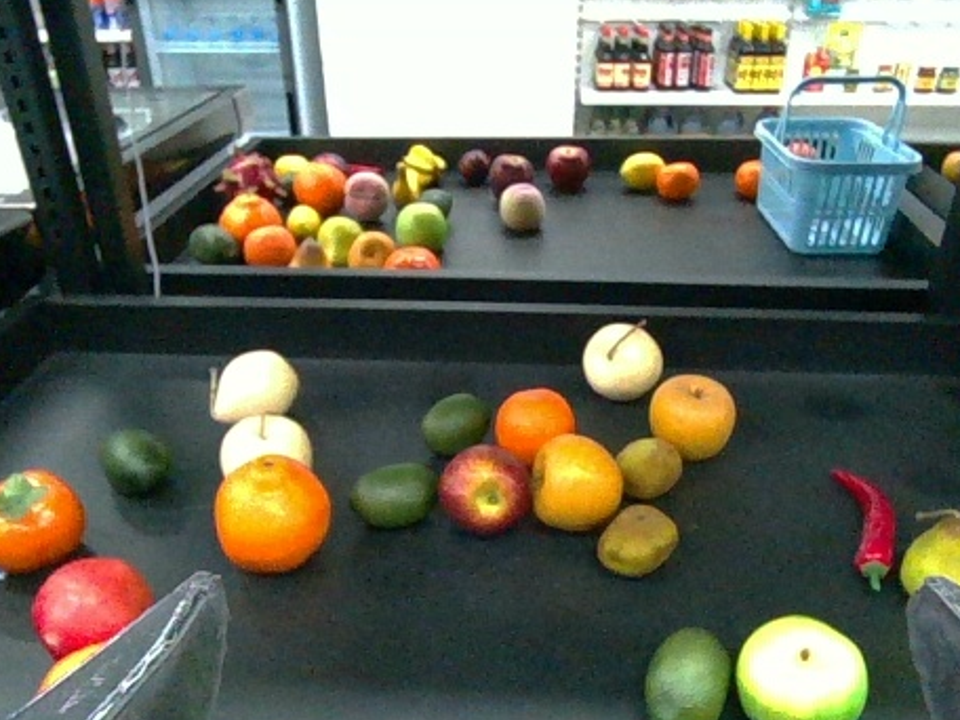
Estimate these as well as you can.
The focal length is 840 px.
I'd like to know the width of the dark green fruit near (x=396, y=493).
Roughly 7.6 centimetres.
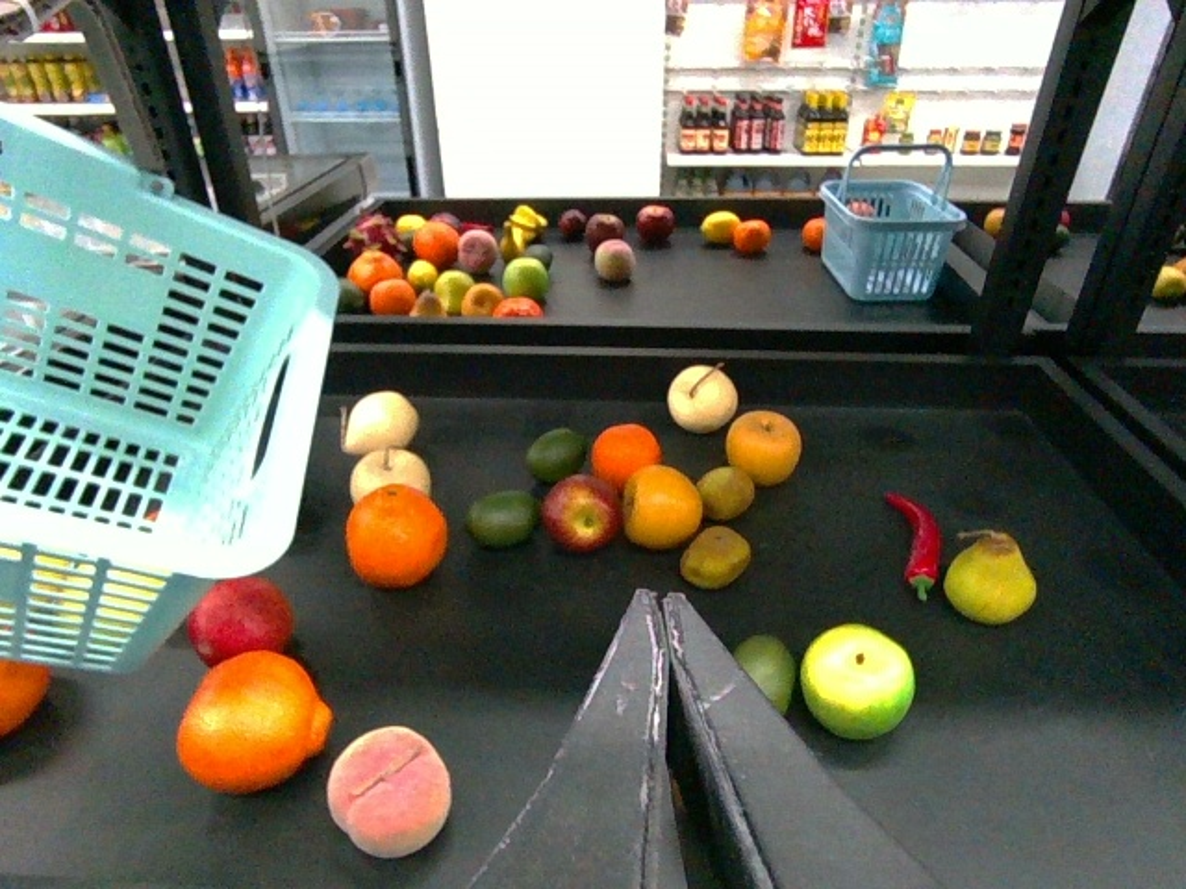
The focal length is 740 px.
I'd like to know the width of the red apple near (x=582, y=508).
Roughly 8.1 centimetres.
